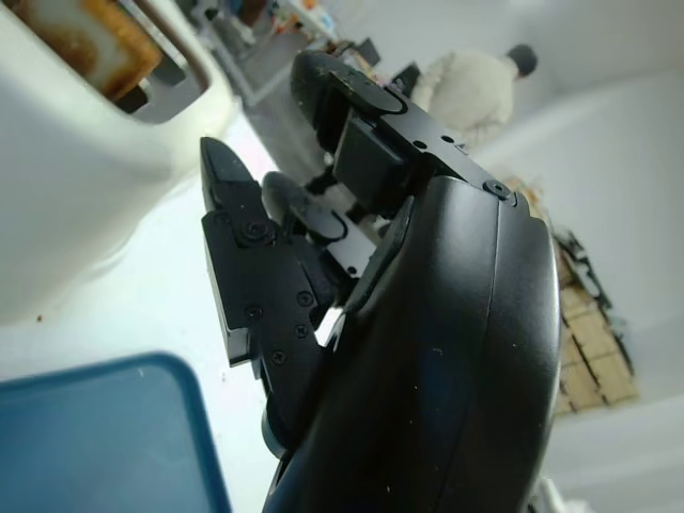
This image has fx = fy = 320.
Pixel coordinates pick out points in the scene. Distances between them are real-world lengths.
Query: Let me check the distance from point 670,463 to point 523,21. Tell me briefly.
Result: Straight-line distance, point 670,463 to point 523,21: 3.80 m.
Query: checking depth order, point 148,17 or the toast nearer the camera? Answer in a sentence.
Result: When point 148,17 and the toast are compared by distance to the camera, the closer is the toast.
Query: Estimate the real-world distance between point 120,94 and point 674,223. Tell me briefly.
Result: The straight-line distance between point 120,94 and point 674,223 is 3.76 m.
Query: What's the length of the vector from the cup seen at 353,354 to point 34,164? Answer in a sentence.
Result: I'd need a view that shows the cup, and this one doesn't.
